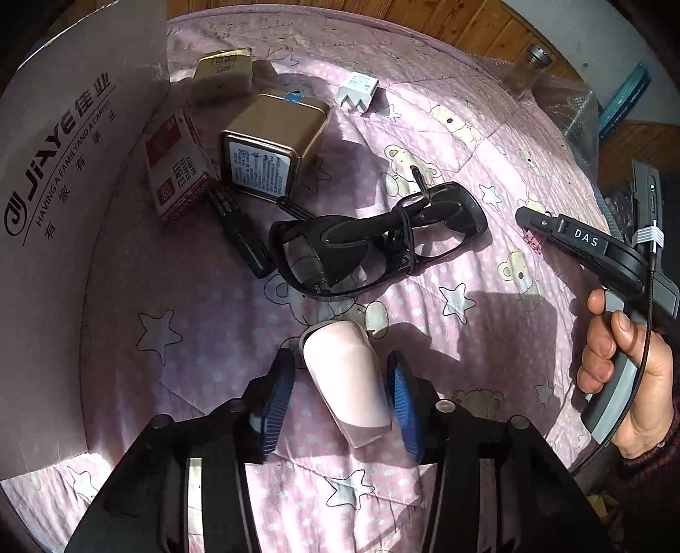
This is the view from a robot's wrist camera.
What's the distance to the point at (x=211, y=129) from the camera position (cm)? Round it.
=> 15 centimetres
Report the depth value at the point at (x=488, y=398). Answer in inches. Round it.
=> 6 inches
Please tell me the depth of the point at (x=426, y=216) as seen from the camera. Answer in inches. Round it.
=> 6 inches
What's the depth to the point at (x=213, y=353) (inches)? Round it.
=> 4 inches
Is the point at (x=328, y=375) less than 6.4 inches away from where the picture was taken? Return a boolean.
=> true
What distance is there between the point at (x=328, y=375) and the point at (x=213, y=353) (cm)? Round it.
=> 6 centimetres
